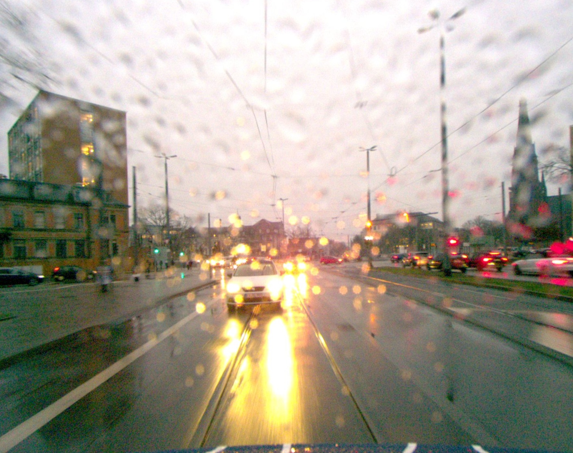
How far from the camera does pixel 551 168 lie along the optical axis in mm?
50431

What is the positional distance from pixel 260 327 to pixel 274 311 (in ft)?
7.78

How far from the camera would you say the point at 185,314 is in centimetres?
1122

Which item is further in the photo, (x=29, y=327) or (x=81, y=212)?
(x=81, y=212)

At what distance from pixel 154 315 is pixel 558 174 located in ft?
198

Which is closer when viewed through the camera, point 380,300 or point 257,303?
point 257,303

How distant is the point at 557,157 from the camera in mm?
52978

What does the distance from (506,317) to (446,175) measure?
43.2 feet

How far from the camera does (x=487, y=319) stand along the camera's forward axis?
8429 millimetres

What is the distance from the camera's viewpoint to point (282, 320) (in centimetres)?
1080

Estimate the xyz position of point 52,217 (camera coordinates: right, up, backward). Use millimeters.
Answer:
(-35000, 1149, -55801)

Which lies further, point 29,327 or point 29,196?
point 29,196

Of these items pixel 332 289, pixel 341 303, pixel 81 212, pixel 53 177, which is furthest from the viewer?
pixel 53 177

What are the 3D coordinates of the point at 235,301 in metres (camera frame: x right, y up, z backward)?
(-1.52, -2.22, -10.74)

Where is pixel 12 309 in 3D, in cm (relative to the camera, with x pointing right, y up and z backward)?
(-1002, -306, -1334)

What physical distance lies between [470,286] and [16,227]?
2317 inches

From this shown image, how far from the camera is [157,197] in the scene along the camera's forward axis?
30212 mm

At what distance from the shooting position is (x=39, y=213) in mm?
54824

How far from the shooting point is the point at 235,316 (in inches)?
412

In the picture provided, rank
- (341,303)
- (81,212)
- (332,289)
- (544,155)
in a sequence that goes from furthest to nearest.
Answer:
(81,212) > (544,155) > (332,289) > (341,303)

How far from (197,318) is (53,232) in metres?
55.6

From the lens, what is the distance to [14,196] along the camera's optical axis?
2068 inches

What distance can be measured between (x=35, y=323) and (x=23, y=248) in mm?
52807
